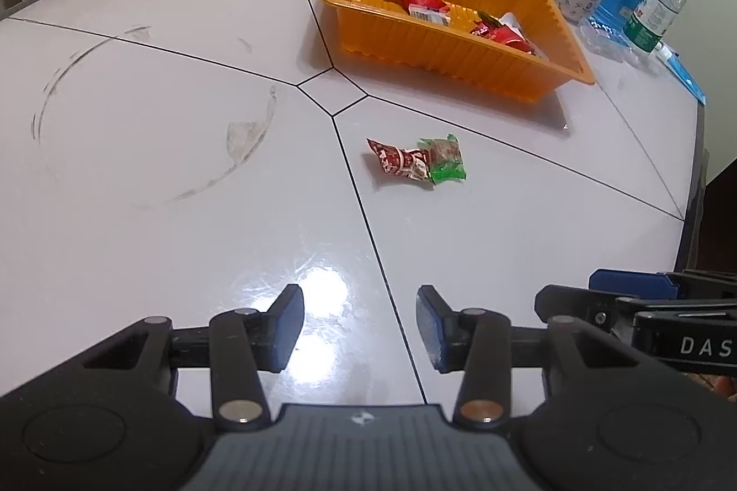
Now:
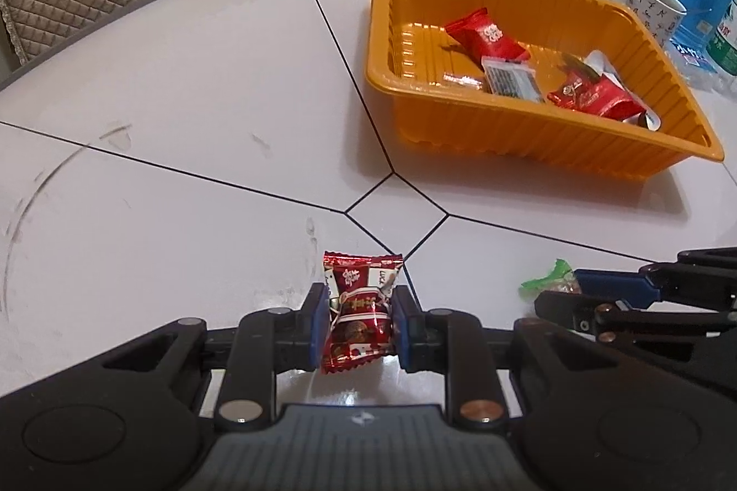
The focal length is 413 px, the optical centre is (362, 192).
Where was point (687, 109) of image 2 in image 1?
[569, 51]
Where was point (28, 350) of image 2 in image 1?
[54, 161]
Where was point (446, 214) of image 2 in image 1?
[366, 94]
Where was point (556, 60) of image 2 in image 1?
[475, 17]
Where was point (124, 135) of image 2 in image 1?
[144, 31]
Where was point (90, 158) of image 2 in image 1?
[117, 45]
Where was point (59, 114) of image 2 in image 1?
[90, 18]
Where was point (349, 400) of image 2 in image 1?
[286, 190]
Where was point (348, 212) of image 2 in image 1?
[298, 86]
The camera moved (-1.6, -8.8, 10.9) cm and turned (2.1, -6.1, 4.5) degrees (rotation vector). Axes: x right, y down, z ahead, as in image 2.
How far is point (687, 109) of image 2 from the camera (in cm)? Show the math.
In image 1: (569, 51)
Lens distortion: too large to triangulate
Depth by eye ≈ 25.2 cm
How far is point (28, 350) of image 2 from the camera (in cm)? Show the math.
In image 1: (54, 161)
Lens distortion: too large to triangulate
Depth by eye ≈ 16.6 cm
